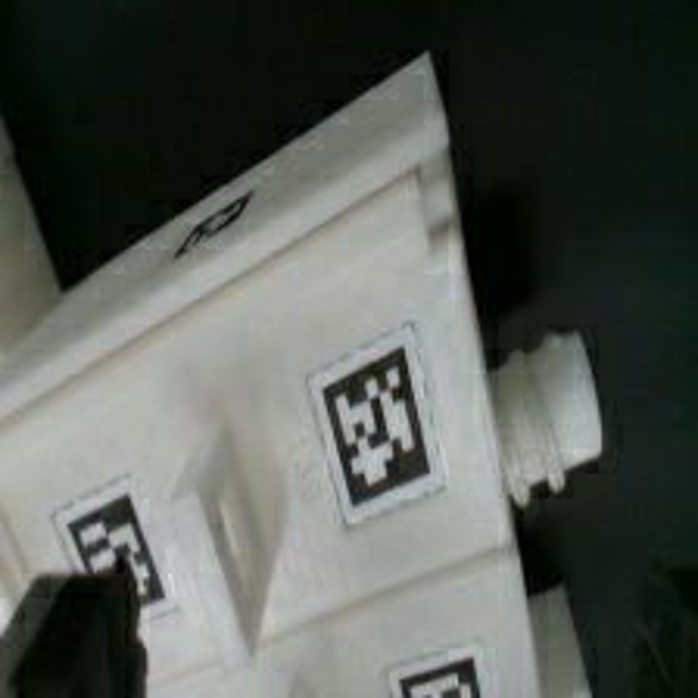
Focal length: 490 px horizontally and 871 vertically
Give me the width of the black-and-white tag at (372, 406), please. I need it in mm. No need to be exact.
24

Camera distance of the black-and-white tag at (372, 406) in mm? No need to be exact.
111

